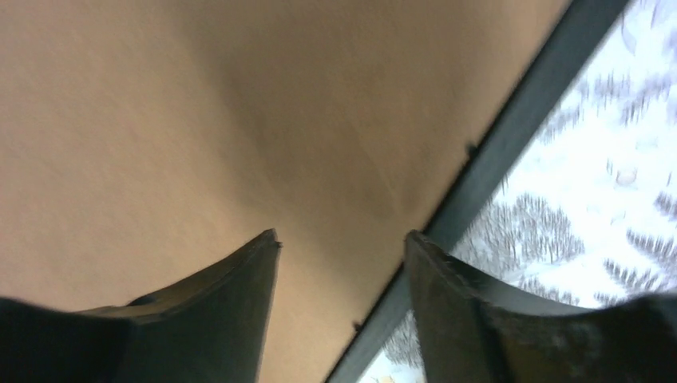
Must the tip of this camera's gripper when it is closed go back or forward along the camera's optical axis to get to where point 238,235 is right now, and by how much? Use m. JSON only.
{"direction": "forward", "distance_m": 0.030}

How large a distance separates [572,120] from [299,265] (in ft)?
0.47

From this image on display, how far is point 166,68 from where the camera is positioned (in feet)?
0.50

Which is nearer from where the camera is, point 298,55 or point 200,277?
point 200,277

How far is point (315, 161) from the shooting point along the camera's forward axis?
0.531 feet

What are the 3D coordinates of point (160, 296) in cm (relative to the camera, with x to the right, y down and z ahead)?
(-4.2, 2.4, 8.0)

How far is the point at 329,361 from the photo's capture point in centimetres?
21.3

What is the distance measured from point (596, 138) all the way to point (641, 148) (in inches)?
0.73

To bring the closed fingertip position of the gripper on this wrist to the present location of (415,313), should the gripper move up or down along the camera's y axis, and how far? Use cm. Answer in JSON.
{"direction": "down", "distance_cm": 2.5}

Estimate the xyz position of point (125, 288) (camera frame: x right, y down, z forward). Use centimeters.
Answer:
(-13.0, 5.6, 20.5)

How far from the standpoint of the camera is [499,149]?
146 mm

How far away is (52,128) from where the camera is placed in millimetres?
168

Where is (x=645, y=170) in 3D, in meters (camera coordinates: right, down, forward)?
(0.130, -0.011, 0.146)

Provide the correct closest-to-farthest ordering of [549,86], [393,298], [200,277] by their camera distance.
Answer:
1. [200,277]
2. [549,86]
3. [393,298]

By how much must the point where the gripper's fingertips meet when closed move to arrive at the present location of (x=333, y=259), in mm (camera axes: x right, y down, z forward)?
(-4, 15, 30)

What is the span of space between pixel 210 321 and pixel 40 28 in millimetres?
164

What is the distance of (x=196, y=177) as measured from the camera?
0.17 m

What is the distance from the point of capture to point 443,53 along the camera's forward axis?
5.33 inches

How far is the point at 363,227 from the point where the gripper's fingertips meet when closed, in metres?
0.02

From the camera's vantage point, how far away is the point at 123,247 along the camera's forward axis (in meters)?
0.19

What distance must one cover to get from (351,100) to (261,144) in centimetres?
4.7

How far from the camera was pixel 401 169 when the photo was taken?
15.8cm

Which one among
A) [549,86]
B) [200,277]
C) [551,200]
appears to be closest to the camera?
[200,277]

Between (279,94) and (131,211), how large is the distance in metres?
0.11

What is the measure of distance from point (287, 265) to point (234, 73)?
9.8cm

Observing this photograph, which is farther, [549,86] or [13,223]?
[13,223]
